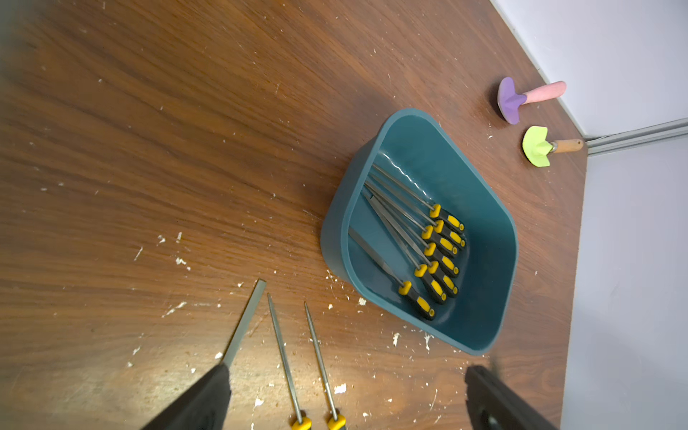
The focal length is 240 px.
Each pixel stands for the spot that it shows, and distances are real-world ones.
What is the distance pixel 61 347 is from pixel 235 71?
216mm

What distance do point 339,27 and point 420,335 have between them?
348 millimetres

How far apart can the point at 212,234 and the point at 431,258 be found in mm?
250

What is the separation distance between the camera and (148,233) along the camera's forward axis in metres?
0.171

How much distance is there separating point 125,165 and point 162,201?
0.030 meters

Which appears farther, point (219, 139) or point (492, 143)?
point (492, 143)

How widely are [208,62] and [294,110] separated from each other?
73 millimetres

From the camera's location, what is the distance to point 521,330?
0.458 meters

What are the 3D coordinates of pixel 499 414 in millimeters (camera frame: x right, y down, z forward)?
(42, 46, 66)

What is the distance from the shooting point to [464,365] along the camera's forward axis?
0.362 metres

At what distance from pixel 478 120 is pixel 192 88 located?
15.50 inches

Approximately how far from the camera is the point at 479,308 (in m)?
0.310

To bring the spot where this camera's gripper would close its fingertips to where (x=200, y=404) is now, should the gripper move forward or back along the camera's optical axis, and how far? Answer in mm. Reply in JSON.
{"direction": "back", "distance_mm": 18}

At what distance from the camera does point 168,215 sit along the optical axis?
0.178m

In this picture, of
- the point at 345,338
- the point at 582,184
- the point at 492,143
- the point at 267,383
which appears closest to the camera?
the point at 267,383

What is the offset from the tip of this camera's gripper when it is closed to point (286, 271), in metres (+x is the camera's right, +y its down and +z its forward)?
(-0.054, -0.017, 0.127)

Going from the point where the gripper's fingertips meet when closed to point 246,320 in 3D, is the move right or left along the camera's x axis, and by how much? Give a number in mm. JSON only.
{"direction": "left", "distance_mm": 82}

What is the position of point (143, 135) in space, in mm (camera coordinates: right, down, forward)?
(-142, -64, 170)

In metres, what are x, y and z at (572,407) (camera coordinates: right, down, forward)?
(0.536, 0.384, 0.562)

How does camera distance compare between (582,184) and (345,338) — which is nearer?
(345,338)

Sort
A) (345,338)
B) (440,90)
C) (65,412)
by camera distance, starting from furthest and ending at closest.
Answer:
(440,90)
(345,338)
(65,412)

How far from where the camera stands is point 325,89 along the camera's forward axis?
245 mm

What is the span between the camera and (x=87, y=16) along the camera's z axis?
15.6cm

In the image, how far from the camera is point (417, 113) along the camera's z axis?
8.39 inches

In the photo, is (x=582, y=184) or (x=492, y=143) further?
(x=582, y=184)

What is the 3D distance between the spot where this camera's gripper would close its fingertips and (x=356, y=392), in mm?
201

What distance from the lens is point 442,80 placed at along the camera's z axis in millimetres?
342
